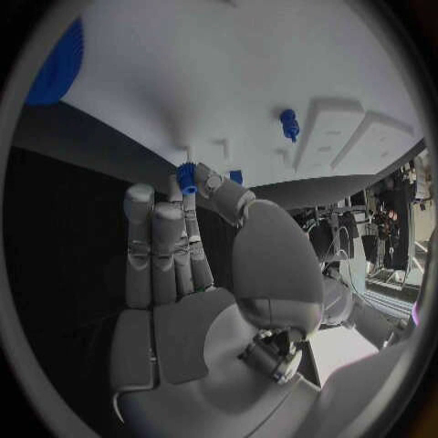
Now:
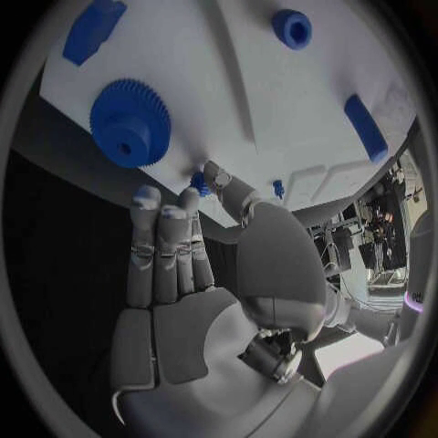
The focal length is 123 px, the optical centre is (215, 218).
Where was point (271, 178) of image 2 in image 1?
[278, 105]
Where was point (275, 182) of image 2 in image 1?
[284, 114]
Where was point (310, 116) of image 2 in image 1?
out of view
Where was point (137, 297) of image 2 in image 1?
on the gripper
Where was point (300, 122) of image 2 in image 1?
out of view
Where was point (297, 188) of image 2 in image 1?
[317, 133]
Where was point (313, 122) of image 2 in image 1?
out of view
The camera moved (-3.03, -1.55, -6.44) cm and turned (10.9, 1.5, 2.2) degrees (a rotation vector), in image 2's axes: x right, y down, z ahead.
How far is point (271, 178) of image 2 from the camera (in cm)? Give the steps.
Match in image 1: (278, 105)
Lens distortion: too large to triangulate
Depth by eye ≈ 15.2 cm
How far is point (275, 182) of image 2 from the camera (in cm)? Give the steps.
Match in image 1: (284, 114)
Lens distortion: too large to triangulate
Depth by eye ≈ 15.8 cm
